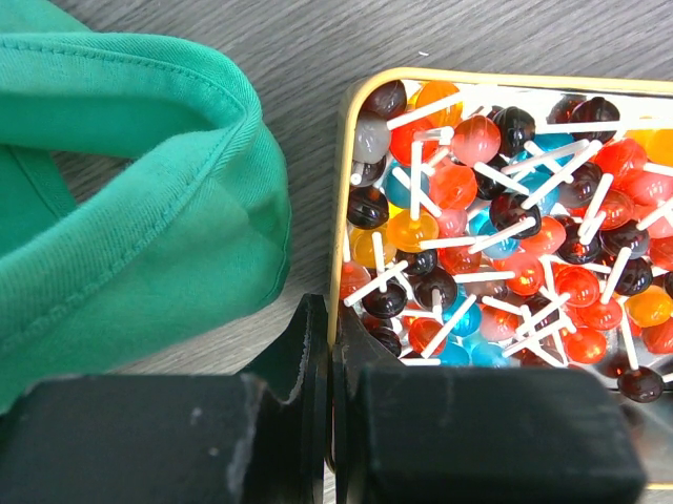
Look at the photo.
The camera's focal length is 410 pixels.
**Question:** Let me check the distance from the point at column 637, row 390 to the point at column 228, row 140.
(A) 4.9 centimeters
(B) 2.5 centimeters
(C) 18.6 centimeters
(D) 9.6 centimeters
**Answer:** C

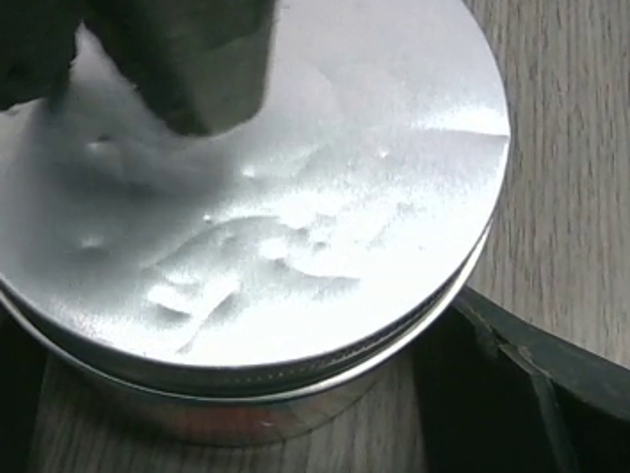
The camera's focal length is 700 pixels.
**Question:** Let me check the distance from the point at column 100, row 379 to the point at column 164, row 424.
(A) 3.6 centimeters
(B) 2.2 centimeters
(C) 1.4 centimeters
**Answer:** A

